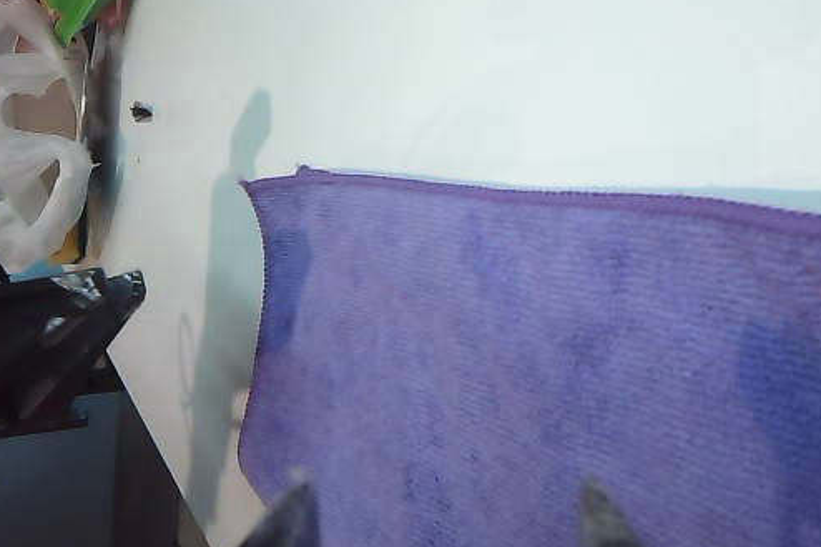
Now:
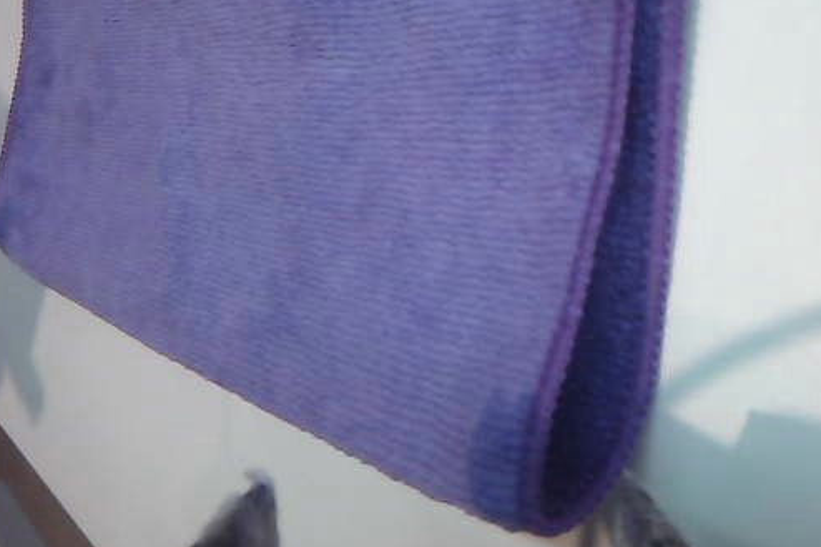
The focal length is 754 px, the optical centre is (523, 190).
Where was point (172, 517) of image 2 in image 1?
out of view
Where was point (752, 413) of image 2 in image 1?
out of view
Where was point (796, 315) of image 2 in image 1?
out of view
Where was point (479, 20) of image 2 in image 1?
[759, 501]
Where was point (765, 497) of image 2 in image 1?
out of view
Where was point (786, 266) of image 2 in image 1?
out of view
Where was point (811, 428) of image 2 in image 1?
out of view
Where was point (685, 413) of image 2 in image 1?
out of view
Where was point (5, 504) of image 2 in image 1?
out of view
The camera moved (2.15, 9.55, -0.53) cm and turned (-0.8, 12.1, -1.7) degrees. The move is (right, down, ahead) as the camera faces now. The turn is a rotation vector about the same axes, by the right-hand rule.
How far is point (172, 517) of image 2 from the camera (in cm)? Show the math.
Same point in image 1: out of view, so can't triangulate
Estimated depth ≈ 24.7 cm
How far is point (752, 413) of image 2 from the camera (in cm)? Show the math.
Same point in image 1: out of view, so can't triangulate
Estimated depth ≈ 12.3 cm
